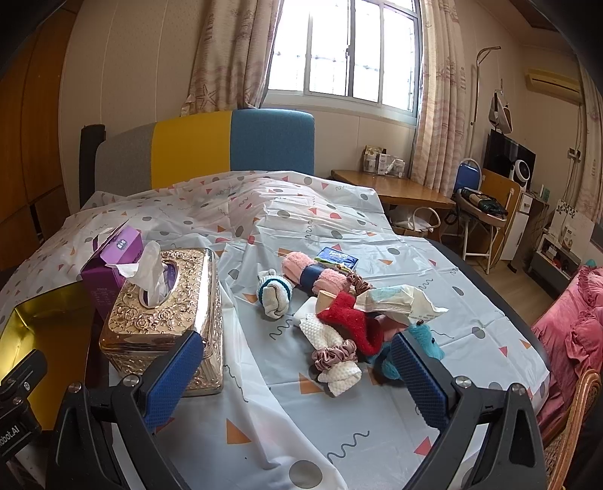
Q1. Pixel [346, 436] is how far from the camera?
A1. 18.4 cm

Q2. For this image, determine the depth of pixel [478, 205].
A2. 115.4 cm

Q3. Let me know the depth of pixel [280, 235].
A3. 49.5 cm

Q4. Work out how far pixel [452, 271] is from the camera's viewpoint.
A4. 45.8 cm

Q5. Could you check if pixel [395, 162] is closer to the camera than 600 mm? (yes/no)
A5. No

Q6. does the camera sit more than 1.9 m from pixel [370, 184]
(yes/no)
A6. No

